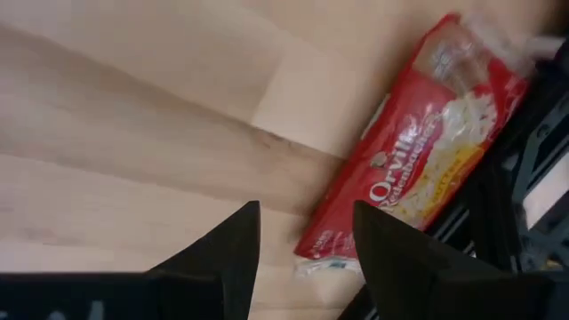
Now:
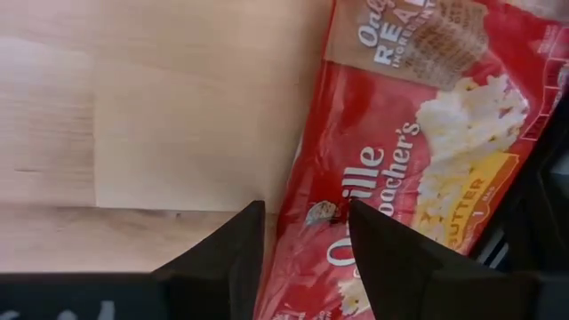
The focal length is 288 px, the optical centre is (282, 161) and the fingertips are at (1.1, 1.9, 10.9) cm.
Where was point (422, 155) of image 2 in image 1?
[437, 134]
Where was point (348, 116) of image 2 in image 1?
[411, 102]
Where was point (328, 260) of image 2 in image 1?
[369, 195]
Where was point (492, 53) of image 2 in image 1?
[488, 82]
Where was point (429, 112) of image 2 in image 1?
[449, 108]
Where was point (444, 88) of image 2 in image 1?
[460, 95]
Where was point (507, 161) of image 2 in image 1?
[476, 151]
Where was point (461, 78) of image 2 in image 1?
[470, 91]
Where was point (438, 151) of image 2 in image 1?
[446, 133]
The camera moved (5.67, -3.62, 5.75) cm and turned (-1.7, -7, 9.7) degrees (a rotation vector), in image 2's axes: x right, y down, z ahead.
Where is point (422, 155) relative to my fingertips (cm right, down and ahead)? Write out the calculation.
Match in image 1: (437, 134)
Lens distortion: small
Without the rotation = (437, 134) rotated by (1.7, 7, -9.7) degrees = (478, 92)
Parallax in y = 92 - 155 = -63 px
Pixels from centre = 92 - 161 = -69 px
Depth = (focal length * move down - pixels from centre * move ahead) / parallax = (288 * (-3.62) - (-69) * 5.75) / (-63) = (-1042.56 - (-396.75)) / (-63) = -645.81 / (-63) = 10.3 cm
Right of the camera = (x - centre x) * depth / focal length = (422 - 282) * 10.3 / 288 = 5.0 cm
Down from the camera = (y - centre y) * depth / focal length = (155 - 161) * 10.3 / 288 = -0.2 cm
From the fingertips = (right, down, depth) - fingertips = (5.0, -0.2, 10.3) - (1.1, 1.9, 10.9) = (3.9, -2.1, -0.6) cm
Is that point where the fingertips would close? no
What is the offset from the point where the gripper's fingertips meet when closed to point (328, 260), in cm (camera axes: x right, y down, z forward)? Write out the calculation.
Match in image 1: (369, 195)
Lens distortion: small
Without the rotation = (369, 195) rotated by (1.7, 7, -9.7) degrees = (413, 169)
Parallax in y = 169 - 260 = -91 px
Pixels from centre = 169 - 161 = 8 px
Depth = (focal length * move down - pixels from centre * move ahead) / parallax = (288 * (-3.62) - 8 * 5.75) / (-91) = (-1042.56 - 46) / (-91) = -1088.56 / (-91) = 12.0 cm
Right of the camera = (x - centre x) * depth / focal length = (328 - 282) * 12.0 / 288 = 1.9 cm
Down from the camera = (y - centre y) * depth / focal length = (260 - 161) * 12.0 / 288 = 4.1 cm
From the fingertips = (right, down, depth) - fingertips = (1.9, 4.1, 12.0) - (1.1, 1.9, 10.9) = (0.8, 2.2, 1.1) cm
Is that point where the fingertips would close? no
